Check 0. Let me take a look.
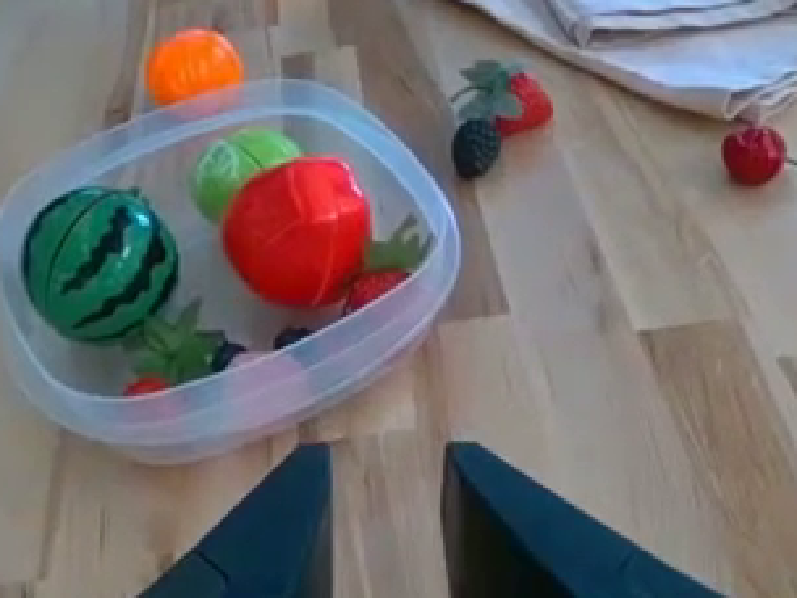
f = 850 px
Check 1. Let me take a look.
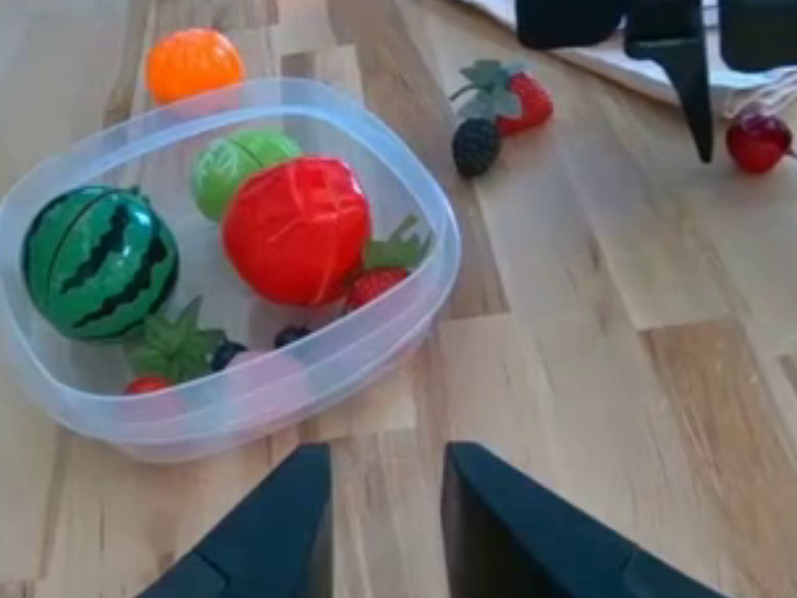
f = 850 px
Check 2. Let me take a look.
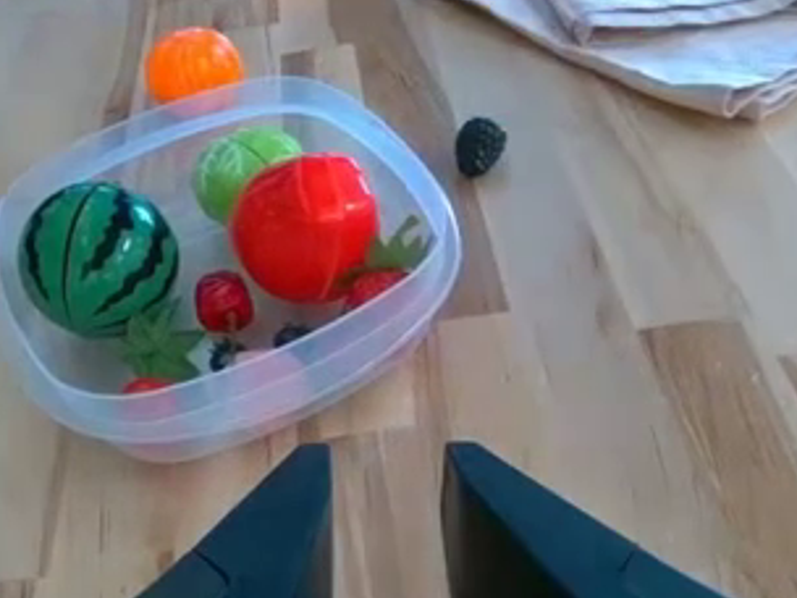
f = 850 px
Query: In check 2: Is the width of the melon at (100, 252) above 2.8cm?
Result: Yes
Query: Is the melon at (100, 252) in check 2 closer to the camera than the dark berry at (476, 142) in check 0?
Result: Yes
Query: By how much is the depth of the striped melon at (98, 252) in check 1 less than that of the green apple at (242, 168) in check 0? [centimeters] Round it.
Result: 5cm
